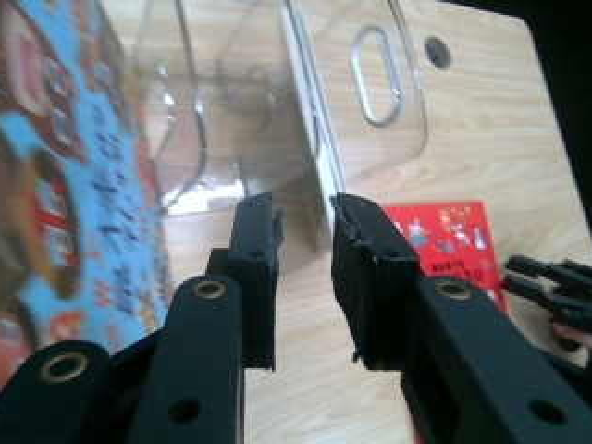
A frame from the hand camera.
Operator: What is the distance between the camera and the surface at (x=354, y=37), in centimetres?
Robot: 34.2
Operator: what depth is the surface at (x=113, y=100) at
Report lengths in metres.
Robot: 0.218
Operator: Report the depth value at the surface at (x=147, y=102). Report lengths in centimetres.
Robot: 33.9
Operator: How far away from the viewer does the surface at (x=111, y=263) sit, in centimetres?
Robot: 16.0
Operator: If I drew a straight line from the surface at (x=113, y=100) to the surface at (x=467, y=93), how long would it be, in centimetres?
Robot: 50.9
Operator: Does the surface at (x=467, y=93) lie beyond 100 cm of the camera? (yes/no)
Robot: no
